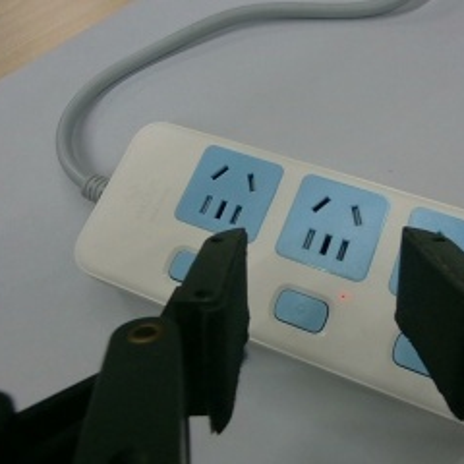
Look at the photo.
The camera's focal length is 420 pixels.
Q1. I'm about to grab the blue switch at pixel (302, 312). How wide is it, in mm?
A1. About 11 millimeters

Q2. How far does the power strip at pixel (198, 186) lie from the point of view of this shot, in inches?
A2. About 6.5 inches

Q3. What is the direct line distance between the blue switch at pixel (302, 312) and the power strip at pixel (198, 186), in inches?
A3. About 2.5 inches

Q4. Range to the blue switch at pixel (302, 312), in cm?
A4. About 14.4 centimeters

